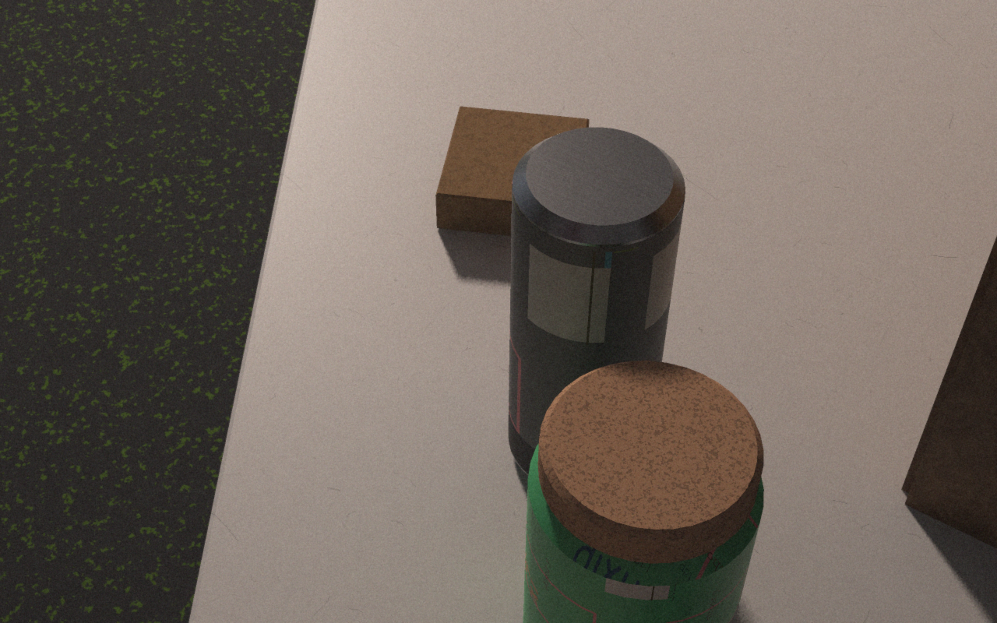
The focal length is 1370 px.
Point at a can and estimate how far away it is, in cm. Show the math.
Position in the image: (586, 265)
Edge pixels: (510, 300), (669, 302)
Size in pixels = sqrt((669 - 510)^2 + (302 - 300)^2) = 159 px
Real size ≈ 5.1 cm
Depth = focal length * real size / size in pixels = 1370 * 5.1 / 159 = 43.9 cm
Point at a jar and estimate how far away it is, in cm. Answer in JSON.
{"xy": [642, 500], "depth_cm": 36.1}
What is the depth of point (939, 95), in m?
0.658
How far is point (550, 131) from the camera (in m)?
0.606
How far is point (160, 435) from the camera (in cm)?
142.1
